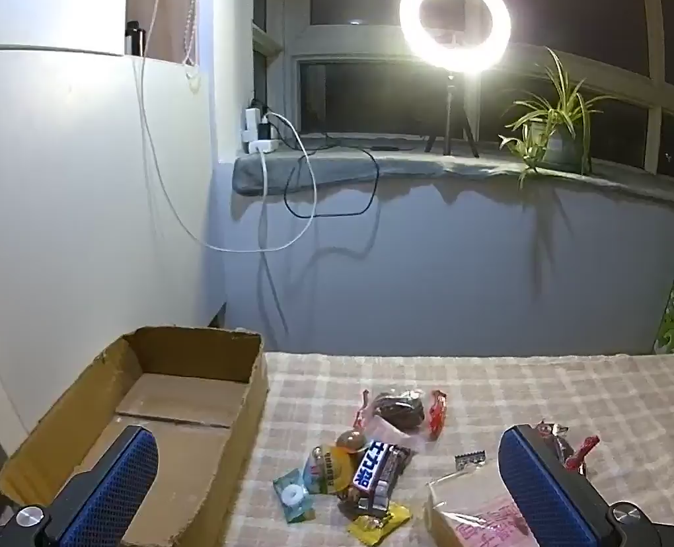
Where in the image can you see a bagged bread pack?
[489, 539]

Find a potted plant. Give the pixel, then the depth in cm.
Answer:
[555, 129], 73.7 cm

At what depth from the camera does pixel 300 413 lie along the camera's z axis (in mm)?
390

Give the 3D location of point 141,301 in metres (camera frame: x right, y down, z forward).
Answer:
(-0.292, 0.037, 0.556)

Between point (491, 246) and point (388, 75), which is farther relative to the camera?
point (388, 75)

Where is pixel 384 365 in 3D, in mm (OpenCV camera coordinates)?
(57, 108, 467)

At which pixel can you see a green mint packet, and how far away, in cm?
(294, 496), 28.3 cm

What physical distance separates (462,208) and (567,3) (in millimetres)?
1306

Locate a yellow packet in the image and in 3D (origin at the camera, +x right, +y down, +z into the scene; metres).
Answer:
(379,524), at (0.032, 0.184, 0.257)

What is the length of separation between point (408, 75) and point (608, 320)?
1.125m

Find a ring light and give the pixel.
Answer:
(454, 20)

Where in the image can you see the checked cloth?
(567, 400)

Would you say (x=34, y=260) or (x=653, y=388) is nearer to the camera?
(x=34, y=260)

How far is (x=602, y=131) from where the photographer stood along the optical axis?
1405 millimetres

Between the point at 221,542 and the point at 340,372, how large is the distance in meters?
0.244

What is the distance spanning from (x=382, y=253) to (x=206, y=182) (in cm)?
39.6

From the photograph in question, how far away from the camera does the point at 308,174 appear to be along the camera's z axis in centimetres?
81.1

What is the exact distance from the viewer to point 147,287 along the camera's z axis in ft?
1.880

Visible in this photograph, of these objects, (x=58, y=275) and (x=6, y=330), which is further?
(x=58, y=275)

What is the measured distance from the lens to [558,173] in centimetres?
76.1

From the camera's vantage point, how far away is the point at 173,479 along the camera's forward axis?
0.295 m

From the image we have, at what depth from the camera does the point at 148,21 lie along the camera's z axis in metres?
0.671

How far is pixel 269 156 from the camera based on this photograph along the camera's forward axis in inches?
32.55
